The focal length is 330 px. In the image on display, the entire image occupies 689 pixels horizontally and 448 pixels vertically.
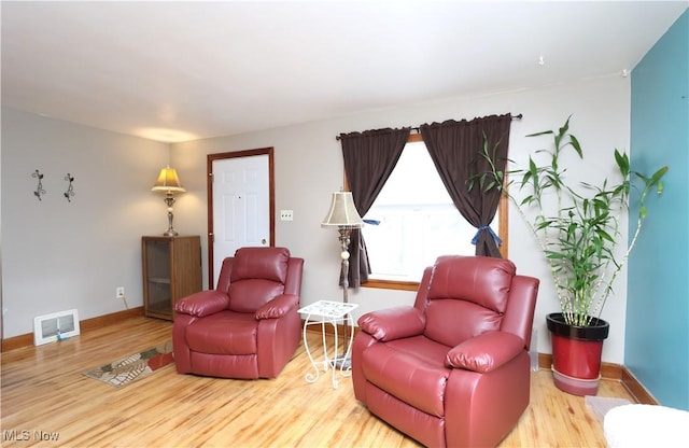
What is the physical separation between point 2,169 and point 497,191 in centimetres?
455

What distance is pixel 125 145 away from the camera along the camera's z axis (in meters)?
4.15

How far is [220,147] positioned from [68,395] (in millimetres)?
2925

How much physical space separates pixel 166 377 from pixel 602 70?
13.4 ft

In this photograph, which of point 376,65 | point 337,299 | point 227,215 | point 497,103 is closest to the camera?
point 376,65

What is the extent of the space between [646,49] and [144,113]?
13.6 feet

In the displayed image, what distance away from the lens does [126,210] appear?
4.19 metres

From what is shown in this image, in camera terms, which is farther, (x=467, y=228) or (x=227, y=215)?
(x=227, y=215)

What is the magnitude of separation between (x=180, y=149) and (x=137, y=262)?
1.60 metres

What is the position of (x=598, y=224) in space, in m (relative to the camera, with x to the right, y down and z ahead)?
(1.76, 0.00, 2.32)

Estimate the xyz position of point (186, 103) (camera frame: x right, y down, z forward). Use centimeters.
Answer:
(-146, -111, 309)

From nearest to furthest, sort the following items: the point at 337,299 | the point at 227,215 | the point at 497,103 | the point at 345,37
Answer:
the point at 345,37 → the point at 497,103 → the point at 337,299 → the point at 227,215

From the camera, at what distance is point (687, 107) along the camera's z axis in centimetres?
180

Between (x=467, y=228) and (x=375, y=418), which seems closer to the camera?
(x=375, y=418)

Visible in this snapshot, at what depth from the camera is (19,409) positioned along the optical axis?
2203 millimetres

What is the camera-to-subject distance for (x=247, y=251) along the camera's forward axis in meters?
3.30

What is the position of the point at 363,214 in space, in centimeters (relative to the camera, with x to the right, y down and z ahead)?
(19, -9, 336)

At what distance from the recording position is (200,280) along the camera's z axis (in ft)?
14.3

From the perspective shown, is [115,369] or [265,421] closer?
[265,421]

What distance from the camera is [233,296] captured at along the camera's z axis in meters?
3.08

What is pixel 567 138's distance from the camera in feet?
8.75

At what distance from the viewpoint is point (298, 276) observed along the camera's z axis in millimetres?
3080

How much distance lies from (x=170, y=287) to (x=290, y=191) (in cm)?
191
